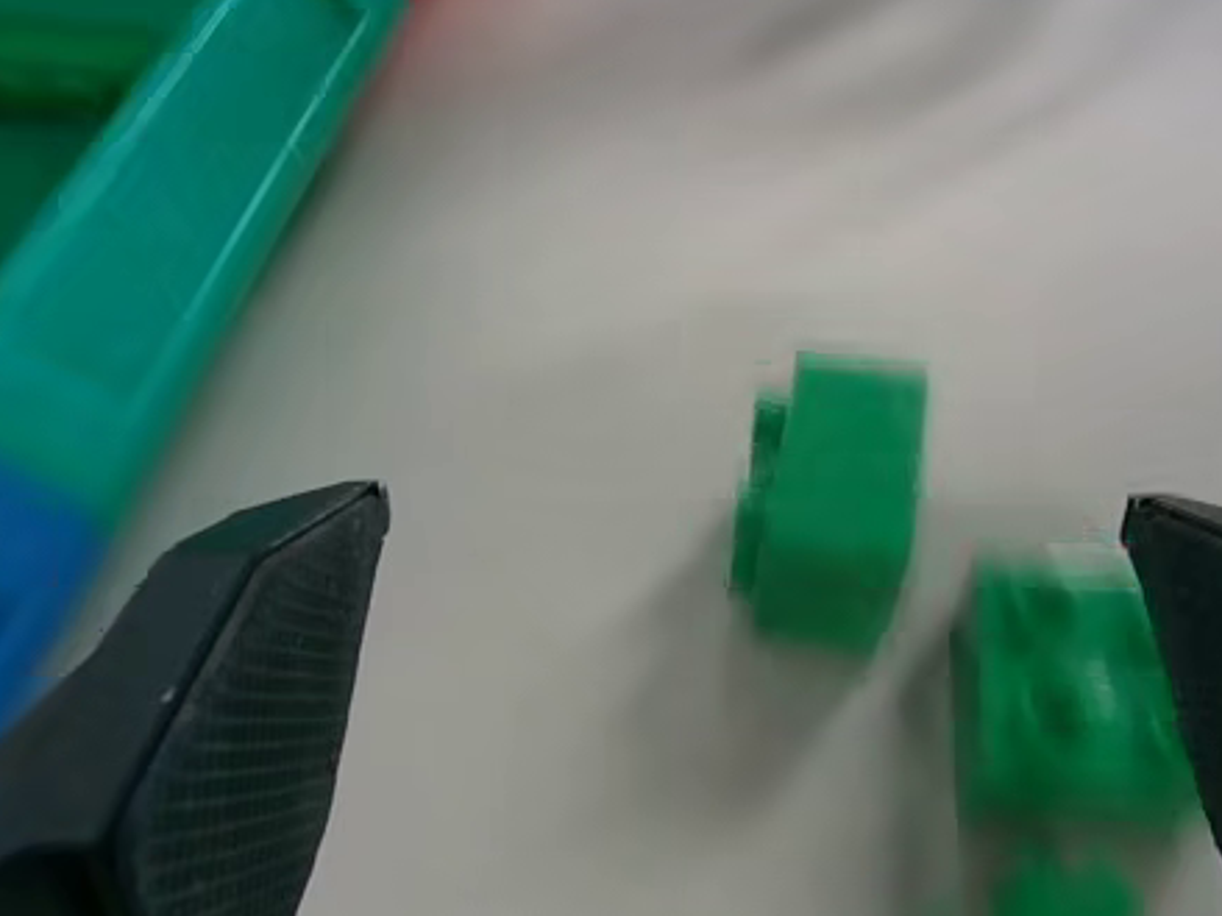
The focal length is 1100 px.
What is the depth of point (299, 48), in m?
0.208
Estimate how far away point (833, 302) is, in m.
0.197
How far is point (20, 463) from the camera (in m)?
0.158
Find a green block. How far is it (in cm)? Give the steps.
Location: (828, 502)
Edges: (805, 642), (853, 359)
Span in pixels = sqrt((853 - 805)^2 + (642 - 359)^2) = 287 px
Real span ≈ 4.1 cm
Distance from the camera = focal length * real span / span in pixels = 1100 * 4.1 / 287 = 15.7 cm
